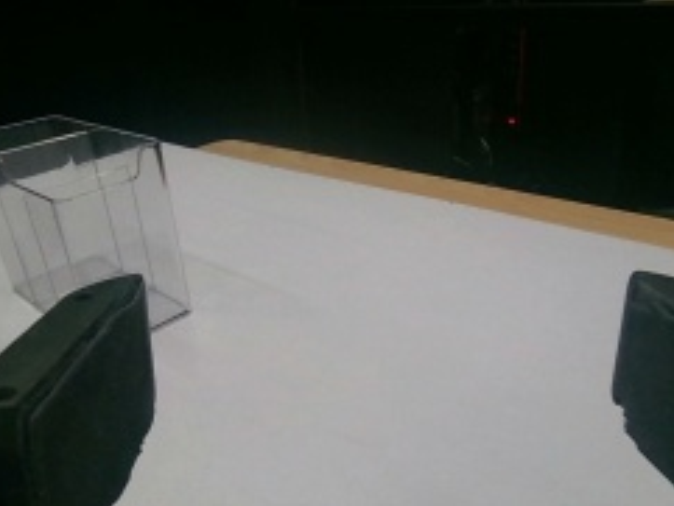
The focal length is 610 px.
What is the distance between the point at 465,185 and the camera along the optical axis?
1.878 ft

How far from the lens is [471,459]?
9.16 inches

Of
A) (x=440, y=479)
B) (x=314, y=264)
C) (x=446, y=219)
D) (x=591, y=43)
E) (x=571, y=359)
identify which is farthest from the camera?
(x=591, y=43)

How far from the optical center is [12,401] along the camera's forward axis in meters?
0.061

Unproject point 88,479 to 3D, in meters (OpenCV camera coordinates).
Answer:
(-0.030, 0.027, 0.072)

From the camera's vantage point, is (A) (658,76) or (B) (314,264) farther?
(A) (658,76)

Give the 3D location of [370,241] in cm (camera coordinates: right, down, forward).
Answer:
(2.3, -0.8, 42.6)

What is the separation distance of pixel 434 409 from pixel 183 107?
1.308m

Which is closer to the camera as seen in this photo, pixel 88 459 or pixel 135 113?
pixel 88 459

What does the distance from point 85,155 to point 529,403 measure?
0.282 metres

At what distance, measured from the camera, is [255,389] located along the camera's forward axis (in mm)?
282

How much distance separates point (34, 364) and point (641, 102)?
1.827m

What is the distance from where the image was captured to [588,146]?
1.677m

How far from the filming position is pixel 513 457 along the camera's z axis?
0.762ft

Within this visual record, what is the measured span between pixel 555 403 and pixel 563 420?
11 millimetres

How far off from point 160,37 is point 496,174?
1.212m

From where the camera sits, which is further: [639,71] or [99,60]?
[639,71]

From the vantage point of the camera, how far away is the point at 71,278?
299 mm

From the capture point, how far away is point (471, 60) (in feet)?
6.413

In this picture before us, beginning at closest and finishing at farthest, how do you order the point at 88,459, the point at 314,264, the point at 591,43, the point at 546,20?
1. the point at 88,459
2. the point at 314,264
3. the point at 546,20
4. the point at 591,43

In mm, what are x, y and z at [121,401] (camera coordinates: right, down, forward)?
(-29, 20, 81)

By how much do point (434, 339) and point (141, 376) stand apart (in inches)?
9.37

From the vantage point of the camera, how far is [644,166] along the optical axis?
1.750m
